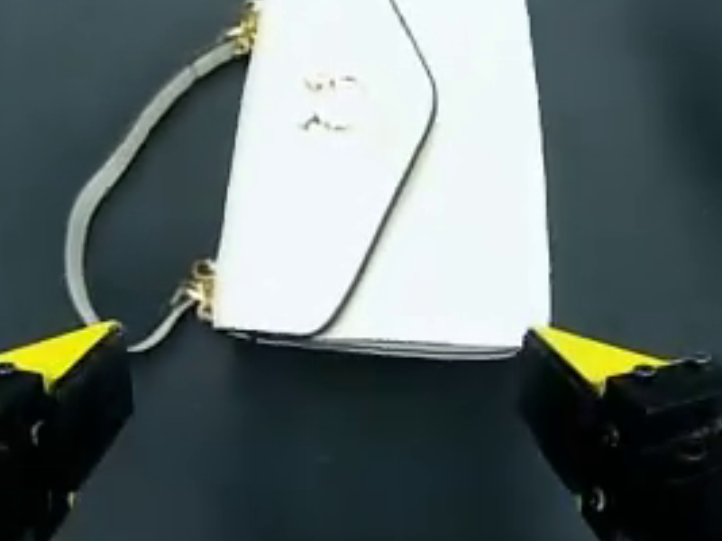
Relative to the camera, the spot at (447, 33) sits at a depth of 25.0 cm.
The segment joining the spot at (9, 20) and the bag at (377, 147) has a length of 30.2 cm.
The additional distance from the camera to the spot at (693, 150), beyond the bag at (377, 147), is 5.8 cm.
From the viewpoint of this photo, the spot at (9, 20) is 32.8 cm away.
Seen from the camera, the spot at (523, 144) lies at a depth of 23.5 cm.
Of the pair the spot at (474, 117) and the spot at (696, 93), the one farther out is the spot at (696, 93).
